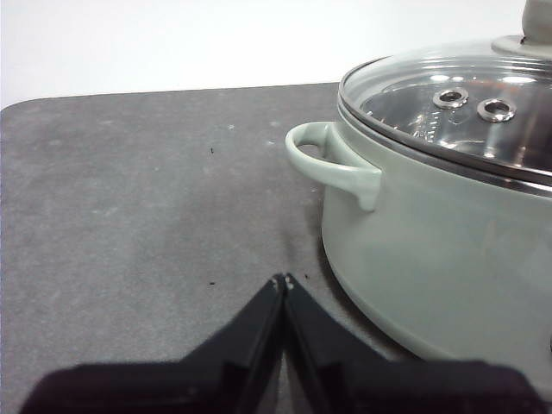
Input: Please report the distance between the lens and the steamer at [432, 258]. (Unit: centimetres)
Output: 19.2 centimetres.
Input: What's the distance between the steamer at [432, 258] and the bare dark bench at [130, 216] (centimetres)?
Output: 29.1 centimetres.
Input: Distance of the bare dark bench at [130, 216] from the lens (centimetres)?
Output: 38.0 centimetres.
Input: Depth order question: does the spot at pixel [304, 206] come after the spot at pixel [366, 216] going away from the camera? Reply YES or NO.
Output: YES.
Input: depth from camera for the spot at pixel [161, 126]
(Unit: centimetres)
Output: 57.9 centimetres.
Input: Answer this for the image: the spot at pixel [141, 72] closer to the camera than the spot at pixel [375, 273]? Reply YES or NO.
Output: NO.
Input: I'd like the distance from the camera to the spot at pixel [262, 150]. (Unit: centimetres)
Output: 50.5 centimetres.
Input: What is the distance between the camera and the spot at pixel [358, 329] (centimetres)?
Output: 26.7 centimetres.
